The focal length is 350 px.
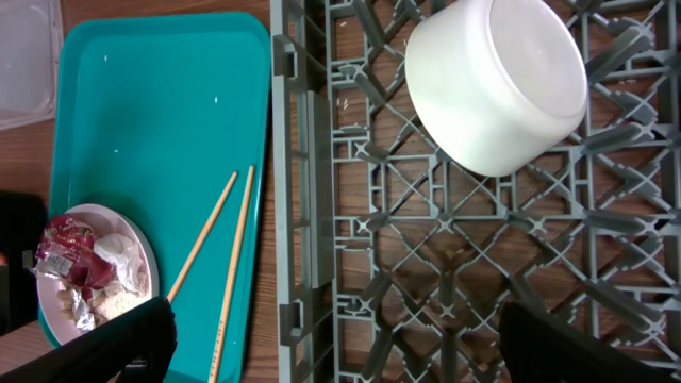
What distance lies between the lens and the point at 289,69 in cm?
26.0

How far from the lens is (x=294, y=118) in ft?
1.10

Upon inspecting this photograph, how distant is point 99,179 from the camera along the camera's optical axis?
42.6 cm

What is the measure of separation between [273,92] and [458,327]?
240mm

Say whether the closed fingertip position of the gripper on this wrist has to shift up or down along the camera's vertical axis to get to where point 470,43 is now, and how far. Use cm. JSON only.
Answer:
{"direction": "up", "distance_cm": 11.0}

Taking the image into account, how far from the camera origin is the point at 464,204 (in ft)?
0.95

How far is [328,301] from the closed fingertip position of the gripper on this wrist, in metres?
0.23

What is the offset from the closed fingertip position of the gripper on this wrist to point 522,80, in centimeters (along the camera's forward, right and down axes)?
(8.2, 9.6, -9.1)

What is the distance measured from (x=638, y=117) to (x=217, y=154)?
366mm

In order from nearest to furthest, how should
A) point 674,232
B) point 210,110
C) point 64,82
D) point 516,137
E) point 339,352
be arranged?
point 516,137, point 674,232, point 339,352, point 210,110, point 64,82

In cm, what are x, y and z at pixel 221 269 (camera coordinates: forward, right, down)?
(36.9, -12.4, 8.5)

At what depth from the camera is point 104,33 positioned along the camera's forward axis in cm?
42.2

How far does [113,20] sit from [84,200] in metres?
0.22

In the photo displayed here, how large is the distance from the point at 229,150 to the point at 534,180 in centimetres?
29.0

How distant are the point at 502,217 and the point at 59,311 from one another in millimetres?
519

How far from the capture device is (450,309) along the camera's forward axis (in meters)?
0.21

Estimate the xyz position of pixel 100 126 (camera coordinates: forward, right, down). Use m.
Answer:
(0.426, -0.294, -0.079)

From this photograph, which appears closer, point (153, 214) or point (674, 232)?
point (674, 232)

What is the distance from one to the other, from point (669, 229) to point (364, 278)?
0.751 feet

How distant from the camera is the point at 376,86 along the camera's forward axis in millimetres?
261

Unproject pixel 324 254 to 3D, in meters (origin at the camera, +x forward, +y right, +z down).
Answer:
(0.292, -0.011, 0.055)

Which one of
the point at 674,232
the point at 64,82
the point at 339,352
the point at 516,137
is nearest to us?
the point at 516,137

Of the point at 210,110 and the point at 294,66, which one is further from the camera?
the point at 210,110

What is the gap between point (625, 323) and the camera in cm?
25.0

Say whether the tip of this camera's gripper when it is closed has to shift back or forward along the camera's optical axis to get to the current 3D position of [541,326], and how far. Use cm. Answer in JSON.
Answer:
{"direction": "back", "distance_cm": 1.8}

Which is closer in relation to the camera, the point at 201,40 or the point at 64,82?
the point at 201,40

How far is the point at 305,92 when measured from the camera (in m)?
0.28
